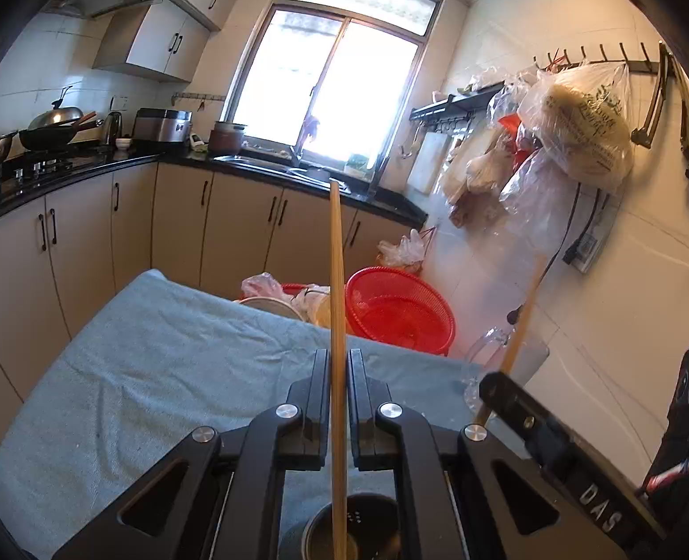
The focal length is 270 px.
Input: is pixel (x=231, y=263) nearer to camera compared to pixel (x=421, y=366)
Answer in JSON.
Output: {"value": false}
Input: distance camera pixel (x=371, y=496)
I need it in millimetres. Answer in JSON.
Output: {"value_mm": 136}
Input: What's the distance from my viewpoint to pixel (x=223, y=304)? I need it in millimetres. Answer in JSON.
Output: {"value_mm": 404}
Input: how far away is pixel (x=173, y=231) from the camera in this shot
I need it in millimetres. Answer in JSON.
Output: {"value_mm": 1260}
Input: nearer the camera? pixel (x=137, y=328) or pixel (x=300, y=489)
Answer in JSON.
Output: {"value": "pixel (x=300, y=489)"}
